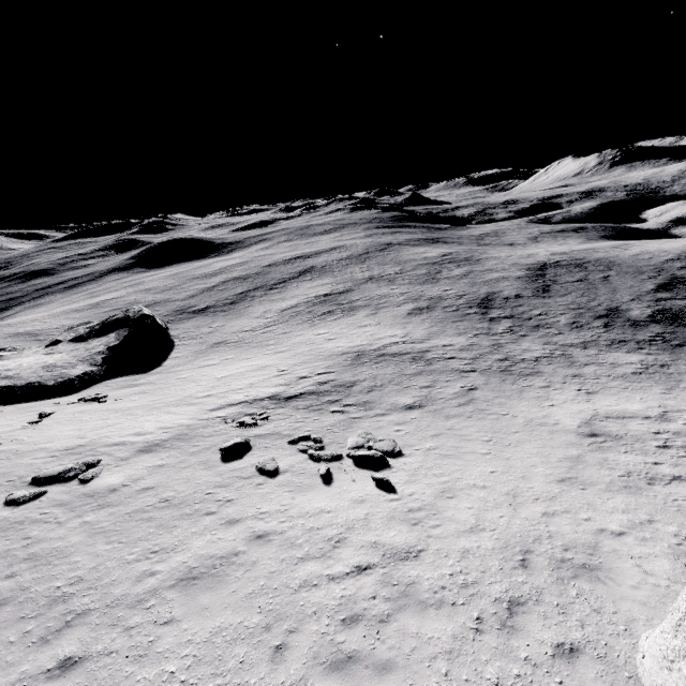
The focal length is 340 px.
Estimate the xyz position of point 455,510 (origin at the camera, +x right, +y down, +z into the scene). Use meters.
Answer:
(3.34, 5.01, 10.24)

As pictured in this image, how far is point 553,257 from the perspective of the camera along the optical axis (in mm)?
54281

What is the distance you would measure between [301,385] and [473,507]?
46.4 feet

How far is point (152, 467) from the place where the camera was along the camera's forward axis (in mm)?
13484

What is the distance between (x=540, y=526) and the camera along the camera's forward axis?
948 cm

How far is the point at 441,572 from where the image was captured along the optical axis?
8.00 m

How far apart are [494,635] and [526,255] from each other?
6298 centimetres

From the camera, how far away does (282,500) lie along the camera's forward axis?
436 inches

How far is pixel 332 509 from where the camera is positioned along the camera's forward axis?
10.5 m

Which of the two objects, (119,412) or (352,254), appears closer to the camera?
(119,412)

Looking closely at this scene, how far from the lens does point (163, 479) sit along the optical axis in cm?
1259

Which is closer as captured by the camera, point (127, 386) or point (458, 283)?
point (127, 386)

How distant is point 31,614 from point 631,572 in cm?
1348

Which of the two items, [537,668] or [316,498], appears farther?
[316,498]

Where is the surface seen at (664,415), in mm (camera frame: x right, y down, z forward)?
(15984, 3602, 17078)

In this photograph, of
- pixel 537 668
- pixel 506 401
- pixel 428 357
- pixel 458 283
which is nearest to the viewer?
pixel 537 668

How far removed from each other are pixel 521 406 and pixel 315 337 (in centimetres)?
2154

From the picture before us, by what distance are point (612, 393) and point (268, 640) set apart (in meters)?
21.5

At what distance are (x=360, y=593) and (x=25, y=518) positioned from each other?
35.3 ft

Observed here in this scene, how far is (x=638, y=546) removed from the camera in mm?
8773

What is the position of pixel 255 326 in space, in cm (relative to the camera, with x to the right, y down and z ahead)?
(-1182, -225, 4641)

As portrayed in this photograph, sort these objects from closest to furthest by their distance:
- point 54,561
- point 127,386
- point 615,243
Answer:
point 54,561
point 127,386
point 615,243

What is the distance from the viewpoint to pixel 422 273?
182 ft
